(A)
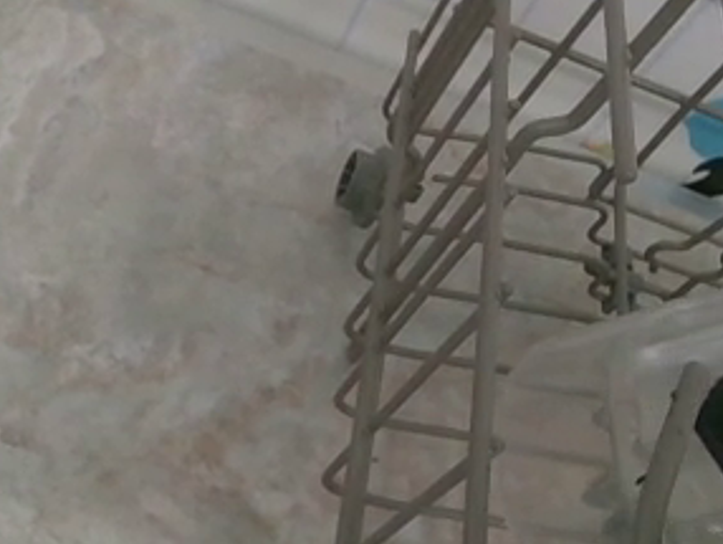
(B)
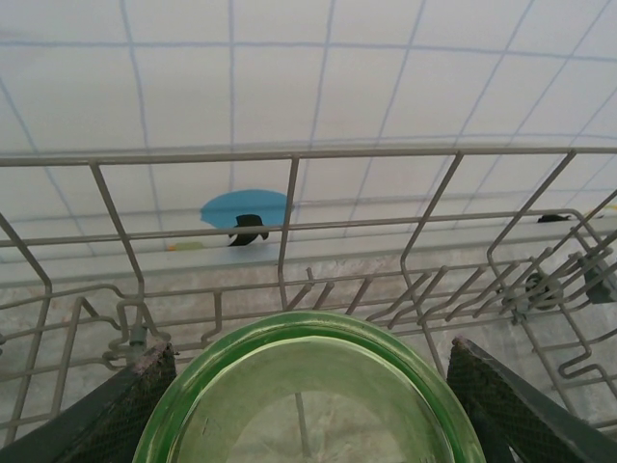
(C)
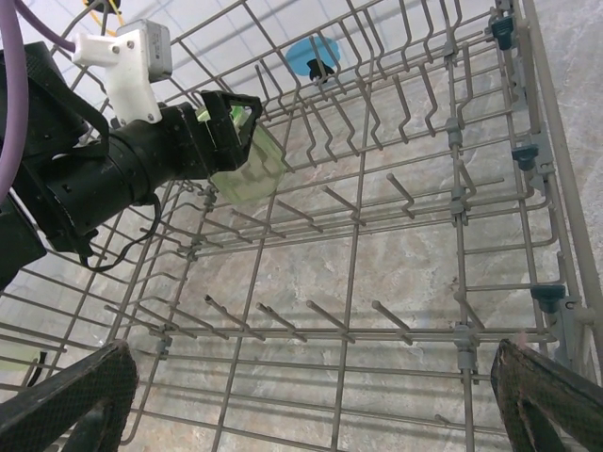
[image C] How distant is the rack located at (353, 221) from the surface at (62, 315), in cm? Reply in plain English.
About 52.9 cm apart.
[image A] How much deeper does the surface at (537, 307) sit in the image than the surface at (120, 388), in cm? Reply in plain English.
7.1 cm more distance.
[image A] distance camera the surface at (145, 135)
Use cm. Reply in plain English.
Looks like 42.5 cm.
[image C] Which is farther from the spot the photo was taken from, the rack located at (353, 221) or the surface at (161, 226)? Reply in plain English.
The surface at (161, 226).
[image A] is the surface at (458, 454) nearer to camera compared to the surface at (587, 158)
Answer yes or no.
Yes.
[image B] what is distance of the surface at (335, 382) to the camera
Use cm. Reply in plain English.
It's 8.9 cm away.
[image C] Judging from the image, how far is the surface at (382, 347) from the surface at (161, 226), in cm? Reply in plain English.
Somewhere around 40.6 cm.
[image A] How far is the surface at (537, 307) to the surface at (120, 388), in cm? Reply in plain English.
Looks like 17.9 cm.
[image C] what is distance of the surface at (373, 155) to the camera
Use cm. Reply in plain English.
Roughly 41.5 cm.
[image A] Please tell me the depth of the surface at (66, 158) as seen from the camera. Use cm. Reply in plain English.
That's 40.3 cm.
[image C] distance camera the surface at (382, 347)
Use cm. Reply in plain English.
The depth is 30.1 cm.
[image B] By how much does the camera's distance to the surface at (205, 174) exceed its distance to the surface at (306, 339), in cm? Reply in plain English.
About 23.6 cm further away.
